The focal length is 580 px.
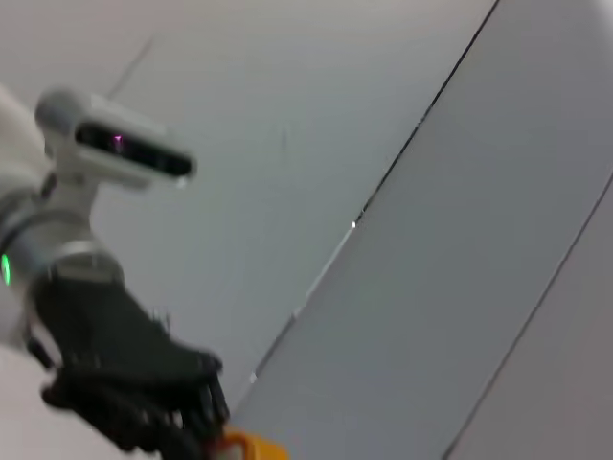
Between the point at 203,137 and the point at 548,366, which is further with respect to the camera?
the point at 203,137

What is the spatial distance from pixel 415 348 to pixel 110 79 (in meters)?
0.550

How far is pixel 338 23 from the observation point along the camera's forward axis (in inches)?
36.34

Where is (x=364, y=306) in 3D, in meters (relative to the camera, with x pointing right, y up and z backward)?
(0.081, -0.118, -0.913)

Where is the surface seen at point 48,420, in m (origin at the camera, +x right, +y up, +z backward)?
(-0.299, -0.213, -0.662)

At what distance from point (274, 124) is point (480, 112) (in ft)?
1.089

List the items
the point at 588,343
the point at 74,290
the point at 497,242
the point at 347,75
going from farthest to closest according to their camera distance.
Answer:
the point at 347,75
the point at 497,242
the point at 588,343
the point at 74,290

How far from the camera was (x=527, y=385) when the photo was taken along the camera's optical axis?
0.661 meters

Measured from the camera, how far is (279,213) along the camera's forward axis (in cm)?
94.8

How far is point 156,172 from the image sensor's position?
1.269 ft

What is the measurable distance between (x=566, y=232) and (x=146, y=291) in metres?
0.590

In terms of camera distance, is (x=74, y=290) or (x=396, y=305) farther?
(x=396, y=305)

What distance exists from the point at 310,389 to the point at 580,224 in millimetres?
456

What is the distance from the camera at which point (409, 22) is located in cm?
97.4

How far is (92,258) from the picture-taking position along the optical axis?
0.352 metres

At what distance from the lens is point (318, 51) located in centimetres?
91.7

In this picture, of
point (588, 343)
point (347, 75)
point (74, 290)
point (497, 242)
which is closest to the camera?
point (74, 290)

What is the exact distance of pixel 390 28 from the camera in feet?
3.165

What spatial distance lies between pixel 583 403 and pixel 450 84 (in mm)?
597

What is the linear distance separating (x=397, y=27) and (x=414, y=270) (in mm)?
408

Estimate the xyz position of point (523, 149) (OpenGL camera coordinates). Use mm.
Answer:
(303, 119, -842)

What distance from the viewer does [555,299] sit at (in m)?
0.691

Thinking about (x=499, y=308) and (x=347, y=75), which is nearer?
(x=499, y=308)
